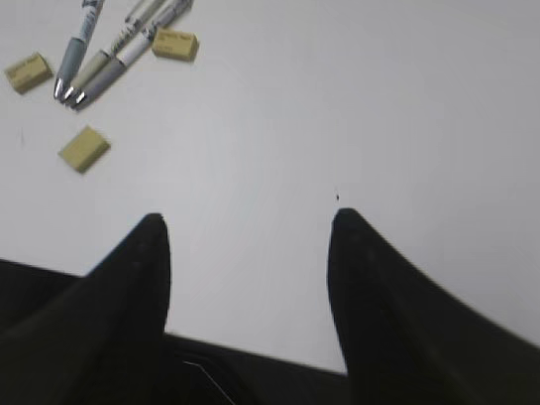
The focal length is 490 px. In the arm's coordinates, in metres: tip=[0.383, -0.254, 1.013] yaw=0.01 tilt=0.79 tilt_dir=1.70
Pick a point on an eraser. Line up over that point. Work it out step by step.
Eraser: pixel (87, 146)
Going straight down, the gripper lands at: (283, 302)
Gap right in the picture ≈ -0.141 m
Gap up in the picture ≈ 0.111 m
Picture right, in the arm's axes = (cos(yaw), sin(yaw)) = (cos(0.01), sin(0.01)) = (1.000, 0.010)
Picture up, in the arm's axes = (-sin(yaw), cos(yaw)) = (-0.010, 1.000)
Move = gap right × picture right + gap up × picture up = -0.141 × (1.000, 0.010) + 0.111 × (-0.010, 1.000) = (-0.142, 0.110) m
Target = tip + move = (0.383, -0.254) + (-0.142, 0.110) = (0.241, -0.144) m
Length of the move = √((-0.142)² + 0.110²) = 0.180 m
Lined up before the move (within 0.02 m)? 0.180 ≥ 0.02, so no
